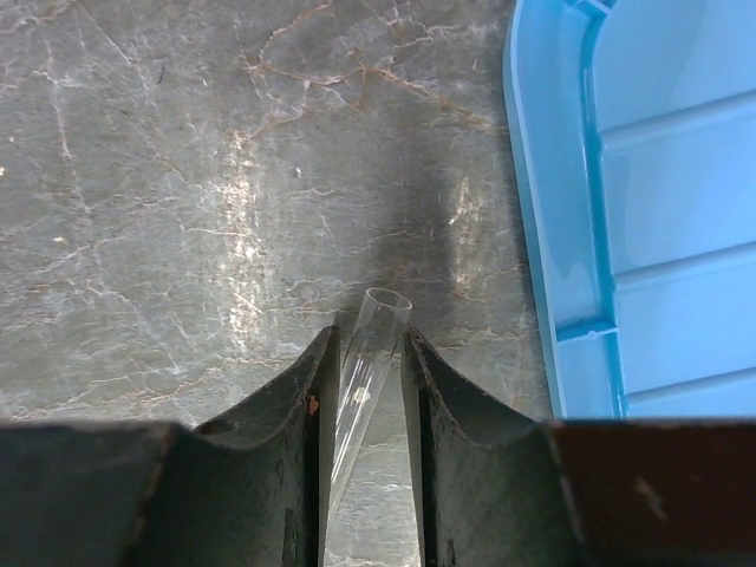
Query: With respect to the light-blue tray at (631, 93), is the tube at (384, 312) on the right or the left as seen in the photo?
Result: Left
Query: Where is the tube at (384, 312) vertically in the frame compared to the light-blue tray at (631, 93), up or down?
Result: Down
